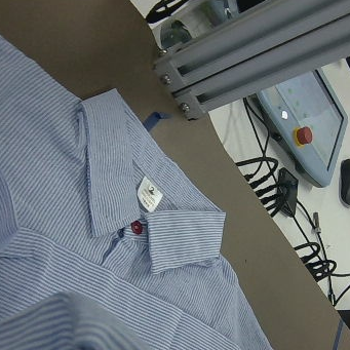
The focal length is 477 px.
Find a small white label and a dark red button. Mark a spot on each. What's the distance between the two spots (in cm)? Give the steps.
Small white label: pixel (149, 192), depth: about 42.2 cm
Dark red button: pixel (136, 227), depth: about 40.1 cm
Gap in the image plane: about 3.2 cm
Depth gap = 42.2 - 40.1 = 2.1 cm
Total distance = sqrt(gap in the image plane^2 + depth gap^2) = sqrt(3.2^2 + 2.1^2) = 3.8 cm
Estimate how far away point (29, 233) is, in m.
0.33
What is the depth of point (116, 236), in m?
0.39
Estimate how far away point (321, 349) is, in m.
0.61
